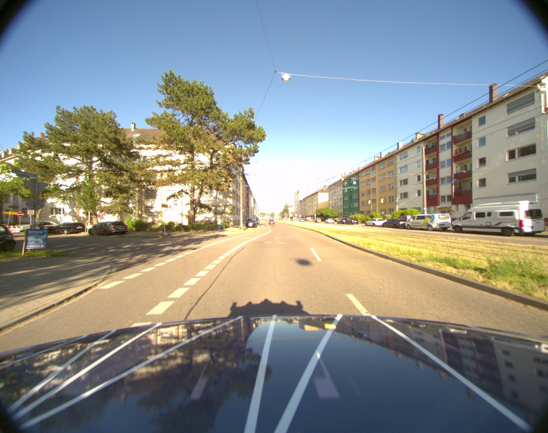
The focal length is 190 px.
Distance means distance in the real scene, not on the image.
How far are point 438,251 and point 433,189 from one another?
34317 mm

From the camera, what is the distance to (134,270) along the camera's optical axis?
6796mm

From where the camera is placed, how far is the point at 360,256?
827cm

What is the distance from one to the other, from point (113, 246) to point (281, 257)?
11479 millimetres

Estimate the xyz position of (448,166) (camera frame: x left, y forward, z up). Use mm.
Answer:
(-28886, 32112, 8697)

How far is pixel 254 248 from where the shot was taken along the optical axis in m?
10.7

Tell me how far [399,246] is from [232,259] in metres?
8.68

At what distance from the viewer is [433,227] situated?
883 inches

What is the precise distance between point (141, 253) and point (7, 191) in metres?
35.0

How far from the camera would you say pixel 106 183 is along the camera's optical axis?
2851 centimetres

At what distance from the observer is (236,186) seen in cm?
4064

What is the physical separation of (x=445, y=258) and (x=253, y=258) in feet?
23.9

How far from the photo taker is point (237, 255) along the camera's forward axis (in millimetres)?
8799

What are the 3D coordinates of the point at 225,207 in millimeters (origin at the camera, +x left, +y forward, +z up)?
(9285, 36219, 2104)

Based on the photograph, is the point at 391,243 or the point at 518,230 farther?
the point at 518,230

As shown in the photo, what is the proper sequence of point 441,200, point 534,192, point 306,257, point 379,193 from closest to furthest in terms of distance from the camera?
point 306,257 → point 534,192 → point 441,200 → point 379,193

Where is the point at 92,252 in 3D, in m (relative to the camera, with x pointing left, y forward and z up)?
(10.34, 10.88, -1.88)

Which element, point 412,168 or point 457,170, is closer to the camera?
point 457,170

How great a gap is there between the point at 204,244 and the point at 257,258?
6118 mm

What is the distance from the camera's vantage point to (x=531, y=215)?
14.7 meters

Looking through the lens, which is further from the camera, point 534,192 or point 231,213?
point 231,213

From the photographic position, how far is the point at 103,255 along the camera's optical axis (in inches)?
395

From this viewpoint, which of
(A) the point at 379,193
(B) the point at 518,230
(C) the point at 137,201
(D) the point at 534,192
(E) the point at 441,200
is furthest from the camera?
(A) the point at 379,193
